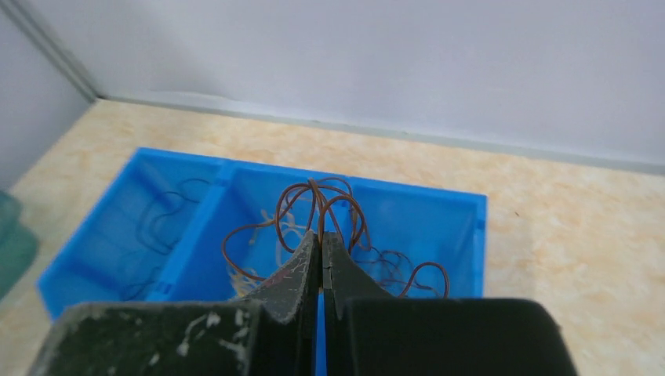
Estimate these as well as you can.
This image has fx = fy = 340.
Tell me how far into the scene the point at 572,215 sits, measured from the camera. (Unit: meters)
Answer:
about 0.445 m
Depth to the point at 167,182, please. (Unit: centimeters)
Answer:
about 49.6 cm
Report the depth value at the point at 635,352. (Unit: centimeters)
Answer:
about 35.0 cm
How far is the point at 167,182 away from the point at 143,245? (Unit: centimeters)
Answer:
about 9.6 cm
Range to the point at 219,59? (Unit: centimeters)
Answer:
about 59.6 cm
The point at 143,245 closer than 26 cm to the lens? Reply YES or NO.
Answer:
NO
